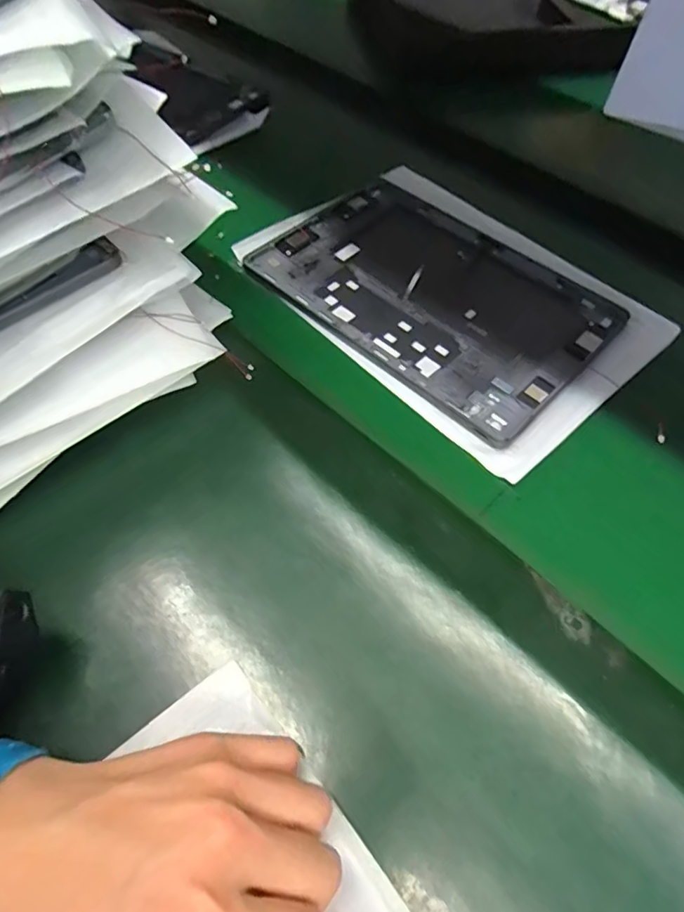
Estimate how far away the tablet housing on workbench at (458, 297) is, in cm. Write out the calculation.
Edge pixels: (312, 216), (561, 391)
Physical size ≈ 23.7 cm
Apparent size = sqrt((561 - 312)^2 + (391 - 216)^2) = 304 px
Focal length ≈ 550 px
Distance = focal length * physical size / apparent size = 550 * 23.7 / 304 = 42.9 cm
